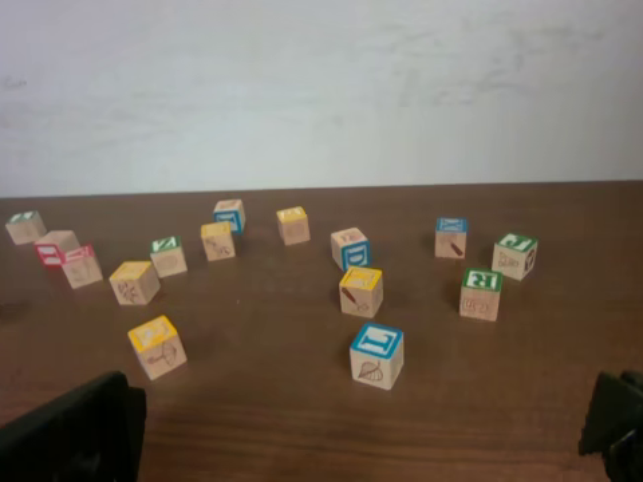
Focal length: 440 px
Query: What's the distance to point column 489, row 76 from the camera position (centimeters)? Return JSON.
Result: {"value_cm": 55.5}
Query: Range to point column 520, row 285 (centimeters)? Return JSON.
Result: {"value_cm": 40.6}
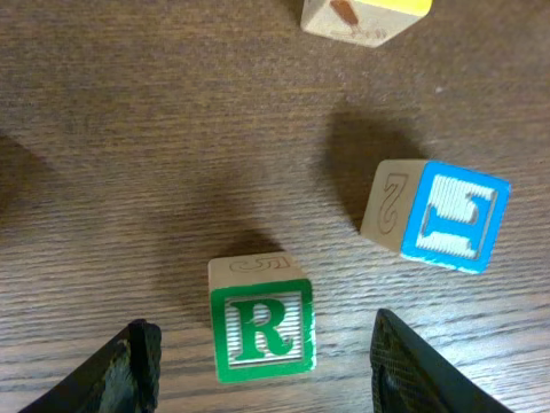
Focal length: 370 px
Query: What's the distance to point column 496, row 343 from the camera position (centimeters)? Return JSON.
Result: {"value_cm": 16.3}
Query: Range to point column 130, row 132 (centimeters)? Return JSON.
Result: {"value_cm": 12.9}
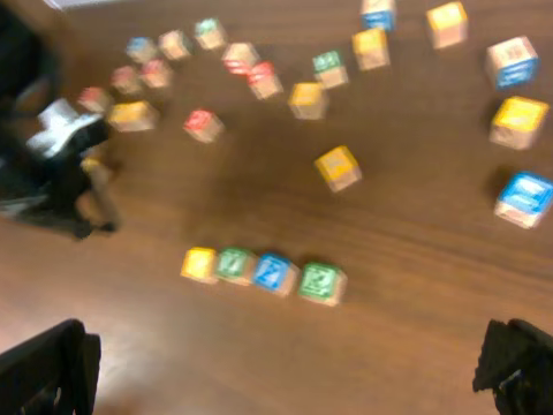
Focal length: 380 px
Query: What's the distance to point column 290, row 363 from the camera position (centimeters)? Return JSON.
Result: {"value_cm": 36.0}
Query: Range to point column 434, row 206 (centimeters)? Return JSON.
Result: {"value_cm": 37.6}
